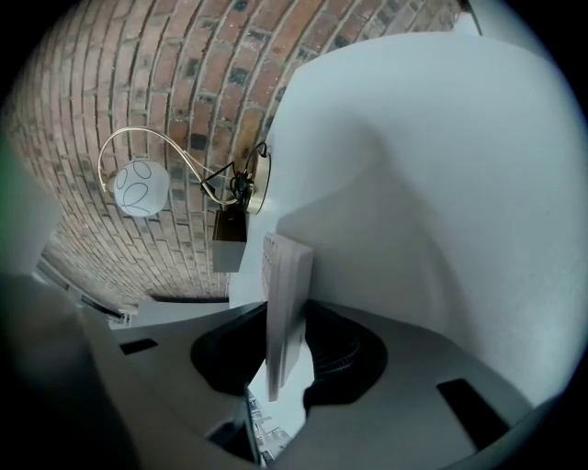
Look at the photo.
Relative to the camera, pixel x=241, y=188 sits at a depth of 26 centimetres.
Depth comparison of pixel x=239, y=184 and pixel x=264, y=135: the farther is pixel x=264, y=135.
By my estimate, pixel x=315, y=278 is 12 centimetres from the camera.
The real-world distance between pixel x=376, y=271 and pixel x=239, y=184 is approximately 27 centimetres.
From where the picture was taken, pixel x=376, y=271 is about 7 centimetres away.
The estimated depth of pixel x=386, y=293 from the camera is 7 centimetres.
From the lens, pixel x=331, y=239 is about 11 centimetres away.
